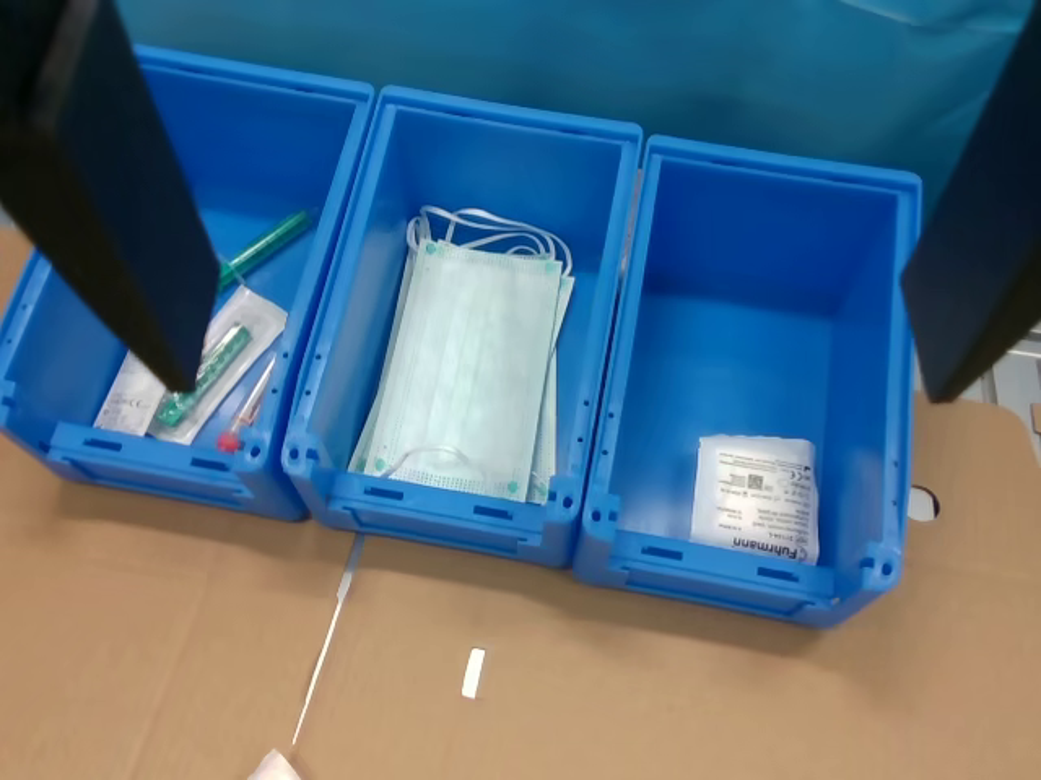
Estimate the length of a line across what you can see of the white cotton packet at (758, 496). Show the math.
Physical size: about 6.9 cm
Edge pixels: (694, 490), (817, 502)
Size in the image = sqrt((817 - 694)^2 + (502 - 490)^2) = 124 px
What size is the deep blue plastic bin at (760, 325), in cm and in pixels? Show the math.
Physical size: about 24.7 cm
Edge pixels: (731, 607), (804, 159)
Size in the image = sqrt((804 - 731)^2 + (607 - 159)^2) = 454 px
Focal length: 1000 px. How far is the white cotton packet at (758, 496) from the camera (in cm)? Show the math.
Distance from the camera = focal length * physical size / size in the image = 1000 * 6.9 / 124 = 55.6 cm
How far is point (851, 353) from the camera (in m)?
0.582
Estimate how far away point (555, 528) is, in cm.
49.8
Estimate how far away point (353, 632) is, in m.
0.554
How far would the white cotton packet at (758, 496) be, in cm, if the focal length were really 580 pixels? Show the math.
Distance from the camera = focal length * physical size / size in the image = 580 * 6.9 / 124 = 32.3 cm
